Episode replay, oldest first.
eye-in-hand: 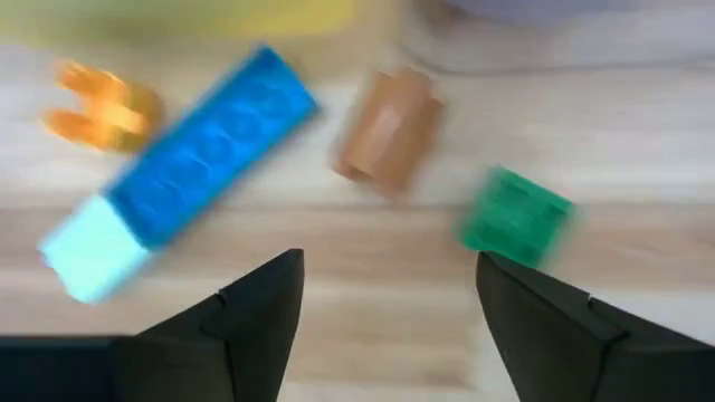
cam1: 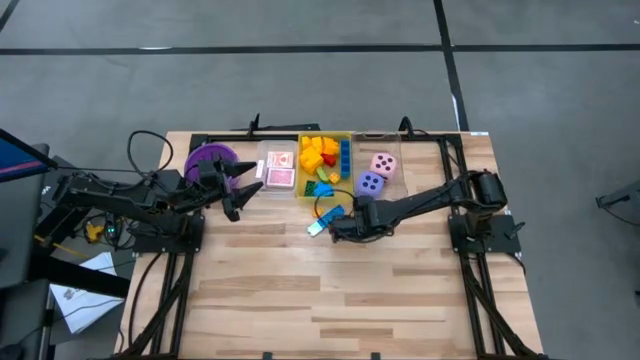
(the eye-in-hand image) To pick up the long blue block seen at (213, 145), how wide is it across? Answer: Probably around 3.6 cm.
